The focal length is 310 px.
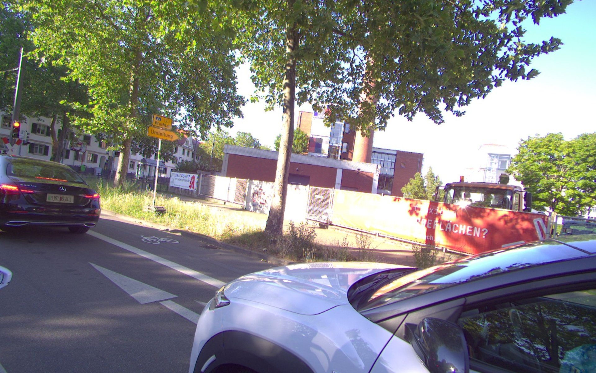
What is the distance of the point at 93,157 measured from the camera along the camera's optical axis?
56.6 meters

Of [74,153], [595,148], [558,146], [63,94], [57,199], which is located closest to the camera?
[57,199]

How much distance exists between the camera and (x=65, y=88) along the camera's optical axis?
1117 inches

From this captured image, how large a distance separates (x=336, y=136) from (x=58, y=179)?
195 feet

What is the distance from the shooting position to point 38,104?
2685cm

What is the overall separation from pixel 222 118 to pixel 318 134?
36.0 metres

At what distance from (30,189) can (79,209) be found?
782mm

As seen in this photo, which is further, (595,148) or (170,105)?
(595,148)

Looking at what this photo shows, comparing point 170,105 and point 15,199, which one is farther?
point 170,105

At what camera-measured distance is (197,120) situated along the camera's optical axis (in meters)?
20.8

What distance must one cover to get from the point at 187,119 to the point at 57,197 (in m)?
15.0

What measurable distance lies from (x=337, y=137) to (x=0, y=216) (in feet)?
198

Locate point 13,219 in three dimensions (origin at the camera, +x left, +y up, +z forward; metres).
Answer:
(4.73, -0.39, 5.06)

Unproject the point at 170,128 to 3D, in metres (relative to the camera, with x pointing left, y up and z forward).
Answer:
(4.70, 2.32, 11.17)

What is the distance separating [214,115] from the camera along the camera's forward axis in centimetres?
2040

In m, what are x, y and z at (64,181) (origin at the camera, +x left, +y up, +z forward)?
(4.61, 0.24, 5.99)

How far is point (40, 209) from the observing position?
5.36 m

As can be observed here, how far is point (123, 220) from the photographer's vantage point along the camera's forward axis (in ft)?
31.8

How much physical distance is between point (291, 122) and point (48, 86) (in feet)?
97.6

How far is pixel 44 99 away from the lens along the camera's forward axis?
2926cm

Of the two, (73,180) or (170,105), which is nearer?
(73,180)

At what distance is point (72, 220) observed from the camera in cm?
579

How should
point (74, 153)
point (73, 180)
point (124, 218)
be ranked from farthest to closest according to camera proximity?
point (74, 153) → point (124, 218) → point (73, 180)
